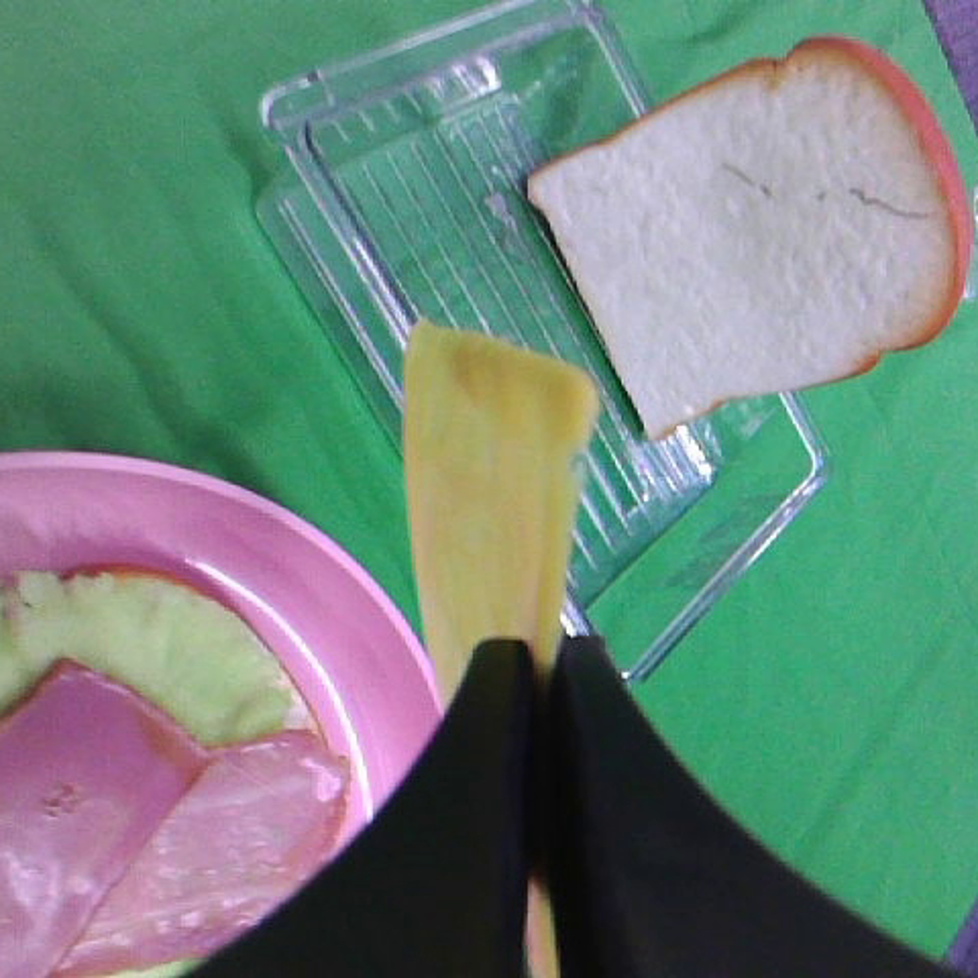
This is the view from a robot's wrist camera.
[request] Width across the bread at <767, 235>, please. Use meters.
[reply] 0.132 meters
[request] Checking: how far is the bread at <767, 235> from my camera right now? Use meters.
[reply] 0.311 meters
